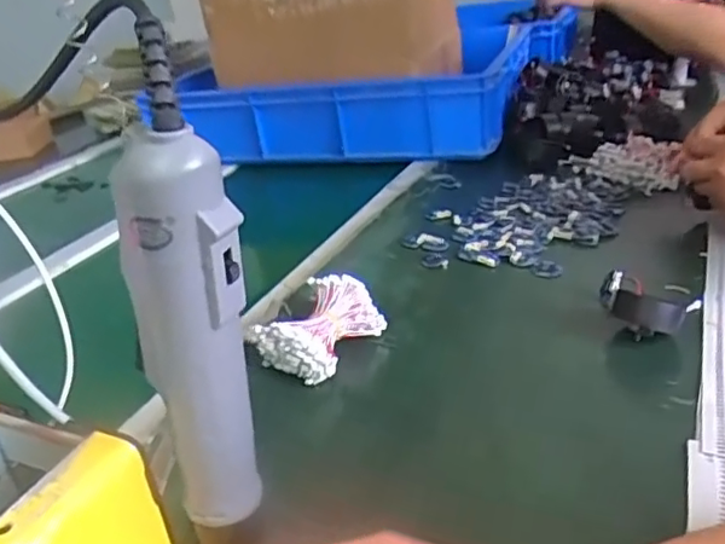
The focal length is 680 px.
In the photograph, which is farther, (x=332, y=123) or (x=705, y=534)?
(x=332, y=123)

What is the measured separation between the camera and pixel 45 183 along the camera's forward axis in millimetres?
1202

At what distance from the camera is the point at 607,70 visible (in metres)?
1.350

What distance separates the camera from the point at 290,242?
3.944ft

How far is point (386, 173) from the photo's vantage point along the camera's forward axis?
1066 mm

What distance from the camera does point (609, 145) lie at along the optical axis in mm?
905

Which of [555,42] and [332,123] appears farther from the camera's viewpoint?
[555,42]

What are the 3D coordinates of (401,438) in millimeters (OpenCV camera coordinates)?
(28, 119, 491)

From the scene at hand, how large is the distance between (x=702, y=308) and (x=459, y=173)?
1.428ft

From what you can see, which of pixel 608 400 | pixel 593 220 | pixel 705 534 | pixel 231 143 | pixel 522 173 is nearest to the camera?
pixel 705 534

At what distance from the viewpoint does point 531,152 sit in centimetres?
97.3

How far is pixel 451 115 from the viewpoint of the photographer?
0.977 metres

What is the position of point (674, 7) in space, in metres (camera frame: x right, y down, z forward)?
(0.531, -0.449, 1.161)

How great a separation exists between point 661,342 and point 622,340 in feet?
0.099

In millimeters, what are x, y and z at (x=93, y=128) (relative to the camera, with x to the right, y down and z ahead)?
(-611, -325, 1553)

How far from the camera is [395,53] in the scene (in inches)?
43.69

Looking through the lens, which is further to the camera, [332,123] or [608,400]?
[332,123]

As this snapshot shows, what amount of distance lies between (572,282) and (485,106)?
40.9cm

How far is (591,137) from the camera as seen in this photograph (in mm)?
969

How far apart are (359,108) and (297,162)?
5.72 inches

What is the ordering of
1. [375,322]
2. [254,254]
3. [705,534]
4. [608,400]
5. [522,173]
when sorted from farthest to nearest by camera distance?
1. [254,254]
2. [522,173]
3. [375,322]
4. [608,400]
5. [705,534]

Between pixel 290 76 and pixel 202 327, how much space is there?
0.997m

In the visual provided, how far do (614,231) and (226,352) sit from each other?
607mm
